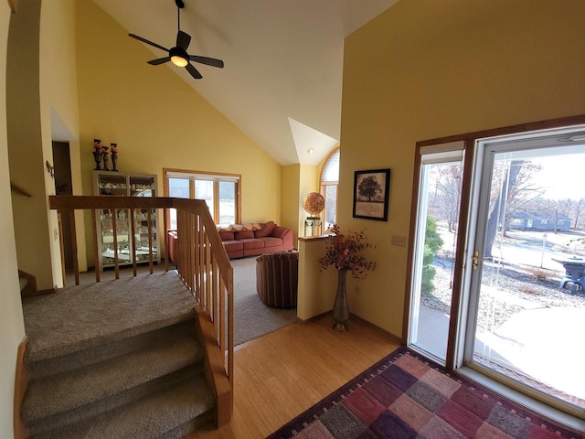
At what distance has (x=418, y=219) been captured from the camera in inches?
89.7

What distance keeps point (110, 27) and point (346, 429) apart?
6654mm

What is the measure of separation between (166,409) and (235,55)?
4.29m

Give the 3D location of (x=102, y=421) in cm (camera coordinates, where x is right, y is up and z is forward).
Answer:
(-109, -116, 139)

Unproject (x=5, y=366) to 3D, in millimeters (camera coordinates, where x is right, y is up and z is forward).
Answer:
(-1322, -675, 1109)

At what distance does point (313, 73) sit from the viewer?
3.29 m

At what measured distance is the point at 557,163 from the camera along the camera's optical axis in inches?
66.0

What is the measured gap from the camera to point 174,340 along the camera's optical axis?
5.92 feet

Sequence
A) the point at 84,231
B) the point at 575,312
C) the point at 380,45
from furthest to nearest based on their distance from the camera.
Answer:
the point at 84,231 > the point at 380,45 > the point at 575,312

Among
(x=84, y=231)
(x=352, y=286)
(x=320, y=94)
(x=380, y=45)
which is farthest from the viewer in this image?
(x=84, y=231)

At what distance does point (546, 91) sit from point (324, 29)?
7.02 feet

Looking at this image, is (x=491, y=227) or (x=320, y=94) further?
(x=320, y=94)

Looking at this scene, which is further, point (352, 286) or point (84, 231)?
point (84, 231)

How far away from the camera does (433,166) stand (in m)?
2.22

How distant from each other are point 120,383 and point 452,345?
2489 millimetres

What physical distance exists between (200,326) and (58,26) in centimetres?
396

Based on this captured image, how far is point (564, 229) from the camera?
166cm

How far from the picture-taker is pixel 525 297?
1883 mm

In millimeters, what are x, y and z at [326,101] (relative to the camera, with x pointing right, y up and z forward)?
(522, 1789, 3674)

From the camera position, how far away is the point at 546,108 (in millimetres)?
1531

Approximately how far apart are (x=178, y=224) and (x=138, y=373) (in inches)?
56.7

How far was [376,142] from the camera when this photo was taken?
2.53 m

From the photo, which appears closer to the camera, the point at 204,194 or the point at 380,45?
the point at 380,45
